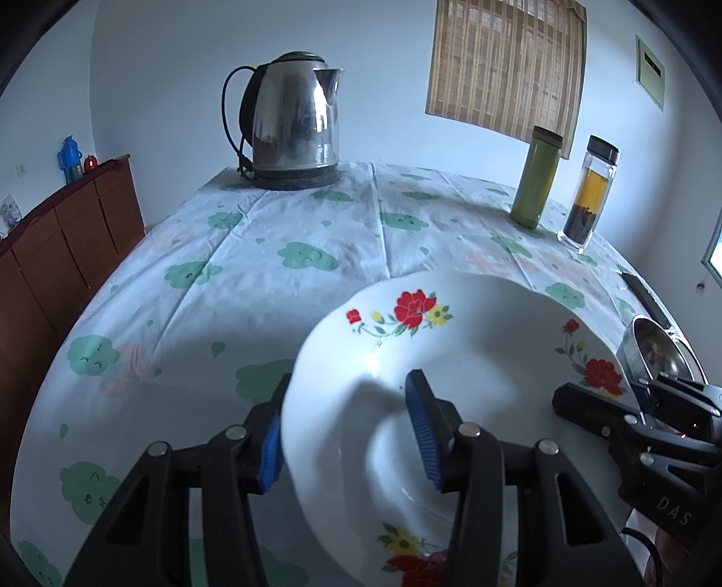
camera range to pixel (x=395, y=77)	46.1 inches
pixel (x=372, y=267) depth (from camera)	10.3 inches
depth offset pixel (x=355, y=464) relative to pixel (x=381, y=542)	1.0 inches
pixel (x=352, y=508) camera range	3.2 inches
